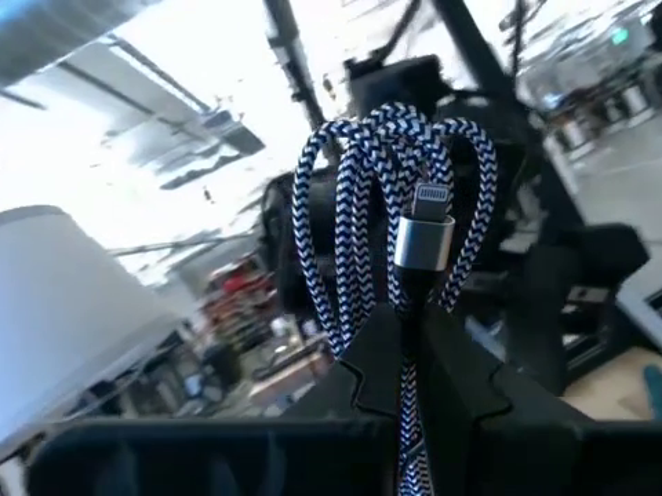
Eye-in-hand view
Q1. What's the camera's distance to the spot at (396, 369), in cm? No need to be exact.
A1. 7 cm

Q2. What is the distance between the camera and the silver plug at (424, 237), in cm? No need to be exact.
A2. 10 cm

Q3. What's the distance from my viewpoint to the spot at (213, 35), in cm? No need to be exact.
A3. 325 cm

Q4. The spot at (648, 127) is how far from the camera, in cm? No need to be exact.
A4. 402 cm

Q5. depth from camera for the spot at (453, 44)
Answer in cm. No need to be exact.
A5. 64 cm

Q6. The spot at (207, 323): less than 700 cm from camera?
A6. Yep

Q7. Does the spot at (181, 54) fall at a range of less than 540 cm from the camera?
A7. Yep

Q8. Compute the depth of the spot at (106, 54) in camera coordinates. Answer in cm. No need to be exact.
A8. 315 cm

